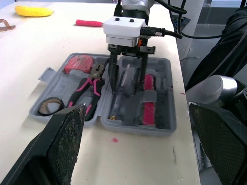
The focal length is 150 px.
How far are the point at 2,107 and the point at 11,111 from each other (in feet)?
0.087

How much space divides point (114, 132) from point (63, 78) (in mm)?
162

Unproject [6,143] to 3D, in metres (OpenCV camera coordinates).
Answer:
(-0.175, 0.071, 0.221)

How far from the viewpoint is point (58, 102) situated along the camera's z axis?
0.260 metres

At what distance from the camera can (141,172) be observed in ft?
0.635

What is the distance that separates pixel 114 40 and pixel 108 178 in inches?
6.82

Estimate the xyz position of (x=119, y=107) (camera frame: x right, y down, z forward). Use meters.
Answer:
(-0.009, 0.021, 0.258)

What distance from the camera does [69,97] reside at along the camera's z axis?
0.274 meters

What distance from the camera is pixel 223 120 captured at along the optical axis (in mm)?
70

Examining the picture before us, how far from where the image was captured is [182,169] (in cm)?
19.7

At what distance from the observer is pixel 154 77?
309 millimetres

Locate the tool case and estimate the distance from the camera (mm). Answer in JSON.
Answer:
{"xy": [138, 127], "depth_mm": 221}

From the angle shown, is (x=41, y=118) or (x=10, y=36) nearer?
(x=41, y=118)

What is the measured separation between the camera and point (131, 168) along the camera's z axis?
0.197 m

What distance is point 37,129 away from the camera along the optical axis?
232mm

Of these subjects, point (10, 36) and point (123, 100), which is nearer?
point (123, 100)

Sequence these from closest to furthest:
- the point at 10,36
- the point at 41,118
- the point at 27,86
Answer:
the point at 41,118
the point at 27,86
the point at 10,36

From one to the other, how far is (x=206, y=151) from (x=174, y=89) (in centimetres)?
22.3
